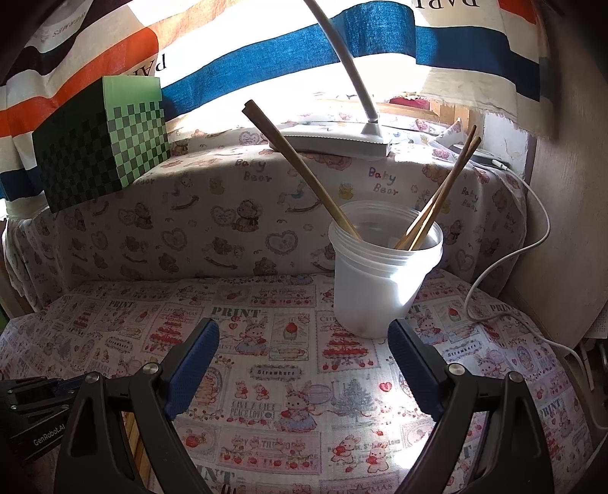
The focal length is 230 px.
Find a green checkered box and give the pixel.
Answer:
(102, 144)

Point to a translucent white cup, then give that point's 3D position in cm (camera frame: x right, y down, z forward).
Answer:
(380, 288), at (5.6, 2.4, 16.6)

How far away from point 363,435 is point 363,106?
284 millimetres

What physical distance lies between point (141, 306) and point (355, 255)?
25.7cm

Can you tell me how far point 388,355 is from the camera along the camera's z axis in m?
0.185

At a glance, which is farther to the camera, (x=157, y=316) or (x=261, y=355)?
(x=157, y=316)

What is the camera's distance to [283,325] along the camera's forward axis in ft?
0.729

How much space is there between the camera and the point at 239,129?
0.283 meters

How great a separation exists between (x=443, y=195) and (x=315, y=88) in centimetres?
21.8

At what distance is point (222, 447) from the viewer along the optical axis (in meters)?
0.118

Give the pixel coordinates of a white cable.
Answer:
[486,273]

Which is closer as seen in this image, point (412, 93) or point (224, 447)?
point (224, 447)

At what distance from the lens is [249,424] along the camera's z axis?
13.8 cm

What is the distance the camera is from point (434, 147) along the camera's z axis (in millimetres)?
262

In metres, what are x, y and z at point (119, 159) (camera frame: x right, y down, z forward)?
(-0.193, -0.102, 0.171)

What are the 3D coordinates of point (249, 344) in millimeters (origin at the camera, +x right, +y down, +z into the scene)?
(-51, 81, 202)

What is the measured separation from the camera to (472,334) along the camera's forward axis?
0.179 metres

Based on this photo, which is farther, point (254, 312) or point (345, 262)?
point (254, 312)

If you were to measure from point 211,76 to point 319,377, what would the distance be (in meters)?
0.387

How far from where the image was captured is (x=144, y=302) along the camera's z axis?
0.790ft
